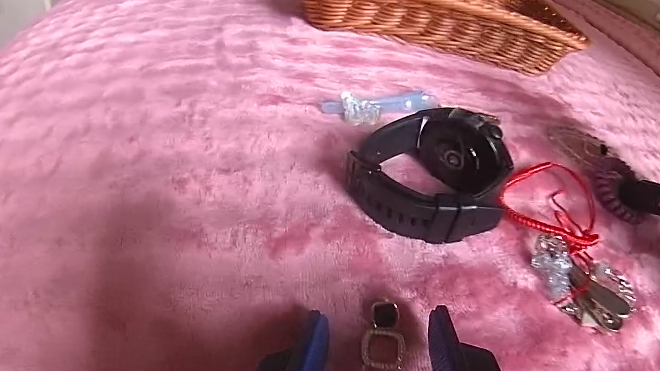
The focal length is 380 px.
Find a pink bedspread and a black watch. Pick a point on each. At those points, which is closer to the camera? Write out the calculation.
Pink bedspread: pixel (127, 210), depth ≈ 13.9 cm
Black watch: pixel (461, 148), depth ≈ 17.5 cm
Comparison: 13.9 < 17.5
Closer: pink bedspread
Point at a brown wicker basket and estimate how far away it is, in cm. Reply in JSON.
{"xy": [451, 10], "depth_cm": 27.5}
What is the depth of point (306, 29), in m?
0.30
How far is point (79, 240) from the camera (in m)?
0.12
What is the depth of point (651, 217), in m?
0.22
